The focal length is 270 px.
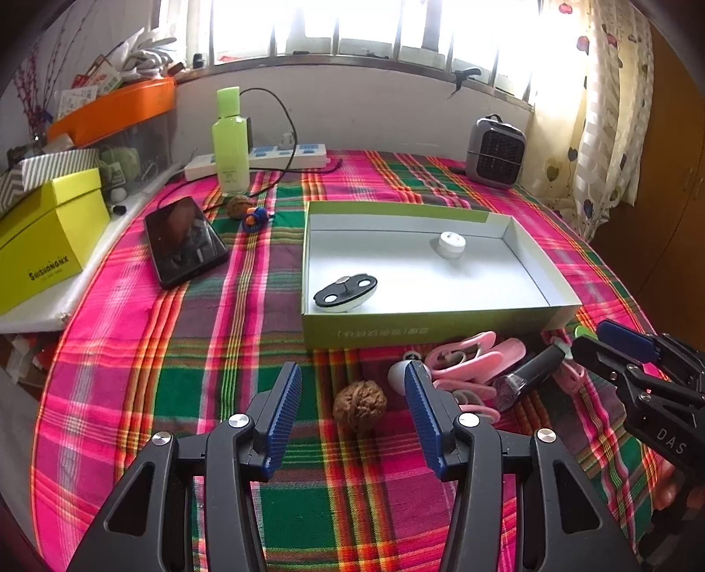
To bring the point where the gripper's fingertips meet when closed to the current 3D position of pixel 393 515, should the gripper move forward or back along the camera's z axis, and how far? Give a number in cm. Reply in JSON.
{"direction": "back", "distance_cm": 2.2}

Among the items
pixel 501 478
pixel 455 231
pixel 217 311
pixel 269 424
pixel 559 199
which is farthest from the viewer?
pixel 559 199

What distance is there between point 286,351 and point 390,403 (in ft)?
0.247

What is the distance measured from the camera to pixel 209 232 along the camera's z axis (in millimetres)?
249

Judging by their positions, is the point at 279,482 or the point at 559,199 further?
the point at 559,199

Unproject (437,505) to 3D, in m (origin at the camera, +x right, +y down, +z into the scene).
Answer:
(0.046, 0.113, 0.112)

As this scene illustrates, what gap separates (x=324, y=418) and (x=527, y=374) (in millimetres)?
131

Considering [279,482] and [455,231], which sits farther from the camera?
[455,231]

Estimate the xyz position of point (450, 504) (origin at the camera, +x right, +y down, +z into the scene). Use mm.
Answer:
(54, 114, 111)

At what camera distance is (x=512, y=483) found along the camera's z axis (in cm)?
11.8

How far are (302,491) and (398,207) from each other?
10.04 inches

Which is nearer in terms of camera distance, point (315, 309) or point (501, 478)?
point (501, 478)

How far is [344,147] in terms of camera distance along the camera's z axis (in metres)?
0.572

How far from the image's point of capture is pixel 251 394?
0.153m

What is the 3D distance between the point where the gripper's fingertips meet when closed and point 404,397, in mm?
51

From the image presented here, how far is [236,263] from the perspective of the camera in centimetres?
23.5

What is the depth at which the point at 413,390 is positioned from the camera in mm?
101

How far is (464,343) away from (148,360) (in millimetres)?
222

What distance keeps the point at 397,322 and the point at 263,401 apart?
0.324 feet

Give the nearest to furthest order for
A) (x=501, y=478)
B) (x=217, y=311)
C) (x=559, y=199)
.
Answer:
1. (x=501, y=478)
2. (x=217, y=311)
3. (x=559, y=199)

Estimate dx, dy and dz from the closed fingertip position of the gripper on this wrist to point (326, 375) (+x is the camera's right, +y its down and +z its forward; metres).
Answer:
(-0.016, 0.014, 0.037)

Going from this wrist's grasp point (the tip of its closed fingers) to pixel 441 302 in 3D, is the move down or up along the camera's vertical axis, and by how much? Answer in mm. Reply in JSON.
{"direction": "up", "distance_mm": 33}

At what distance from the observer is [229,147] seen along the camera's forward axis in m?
0.283

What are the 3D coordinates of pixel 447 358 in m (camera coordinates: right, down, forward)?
(0.059, 0.037, 0.160)

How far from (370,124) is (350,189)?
329 mm

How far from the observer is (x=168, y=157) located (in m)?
0.450

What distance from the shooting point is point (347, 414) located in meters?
0.132
